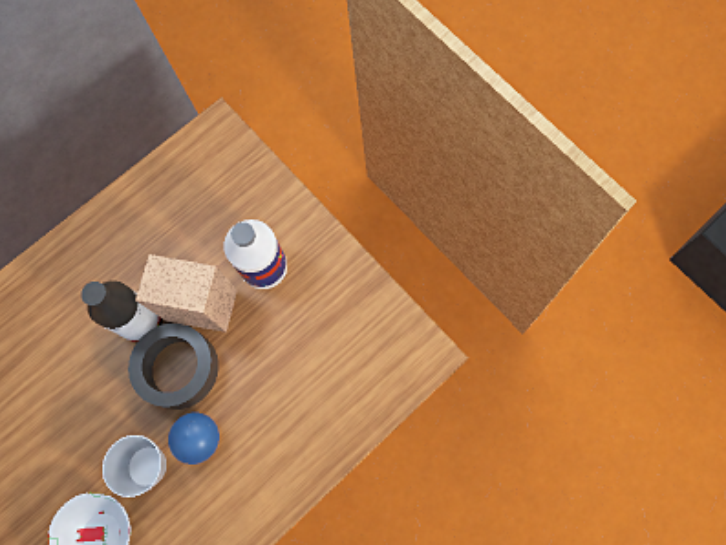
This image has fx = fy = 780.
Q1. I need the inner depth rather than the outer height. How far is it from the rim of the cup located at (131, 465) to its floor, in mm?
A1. 65

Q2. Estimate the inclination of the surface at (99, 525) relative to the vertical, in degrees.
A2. 89

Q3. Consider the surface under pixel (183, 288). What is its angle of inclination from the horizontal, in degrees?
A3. 0

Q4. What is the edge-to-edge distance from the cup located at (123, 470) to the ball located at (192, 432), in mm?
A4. 11

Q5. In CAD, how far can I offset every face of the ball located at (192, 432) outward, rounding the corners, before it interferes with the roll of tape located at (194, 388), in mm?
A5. 14

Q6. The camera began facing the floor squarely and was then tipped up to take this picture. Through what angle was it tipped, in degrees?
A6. 15

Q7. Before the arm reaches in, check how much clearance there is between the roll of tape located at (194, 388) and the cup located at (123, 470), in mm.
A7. 43

